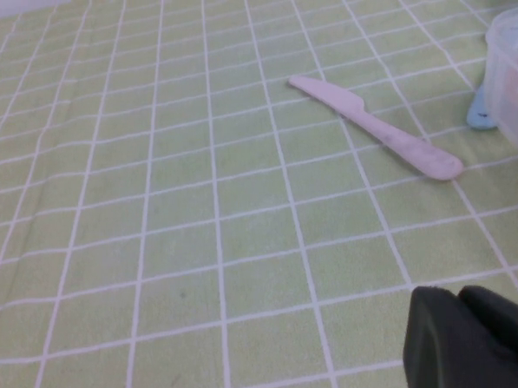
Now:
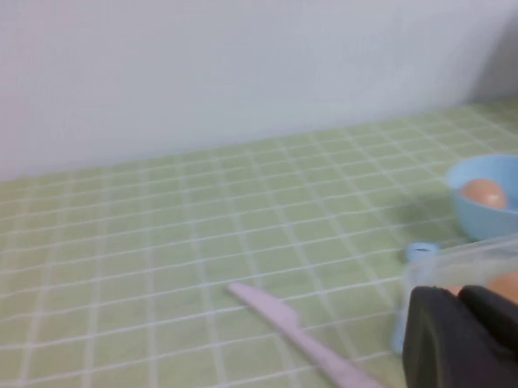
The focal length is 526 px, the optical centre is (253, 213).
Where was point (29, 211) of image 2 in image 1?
[86, 28]
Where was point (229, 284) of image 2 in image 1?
[290, 79]
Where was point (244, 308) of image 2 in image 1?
[307, 99]
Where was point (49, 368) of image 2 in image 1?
[114, 158]
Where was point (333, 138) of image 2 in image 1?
out of view
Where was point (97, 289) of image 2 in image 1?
[156, 91]
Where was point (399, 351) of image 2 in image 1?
[476, 126]
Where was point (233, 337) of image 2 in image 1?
[294, 124]
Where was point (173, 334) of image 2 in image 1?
[233, 126]
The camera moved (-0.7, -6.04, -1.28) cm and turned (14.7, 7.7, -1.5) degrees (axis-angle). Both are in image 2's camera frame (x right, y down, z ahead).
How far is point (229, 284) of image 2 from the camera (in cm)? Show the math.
In image 1: (290, 79)
Lens distortion: small
With the camera's turn undone = (290, 79) rotated by (-14.7, -7.7, 1.5) degrees = (220, 217)
Shift in y = 217 - 284 = -67 px
Pixels from centre = 217 - 213 = 4 px
Depth = (focal length * move down - pixels from centre * move ahead) / shift = (526 * (-6.04) - 4 * (-1.28)) / (-67) = (-3177.04 - (-5.12)) / (-67) = -3171.92 / (-67) = 47.3 cm
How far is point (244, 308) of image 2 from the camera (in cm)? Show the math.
In image 1: (307, 99)
Lens distortion: small
With the camera's turn undone = (307, 99) rotated by (-14.7, -7.7, 1.5) degrees = (236, 237)
Shift in y = 237 - 308 = -71 px
Pixels from centre = 237 - 213 = 24 px
Depth = (focal length * move down - pixels from centre * move ahead) / shift = (526 * (-6.04) - 24 * (-1.28)) / (-71) = (-3177.04 - (-30.72)) / (-71) = -3146.32 / (-71) = 44.3 cm
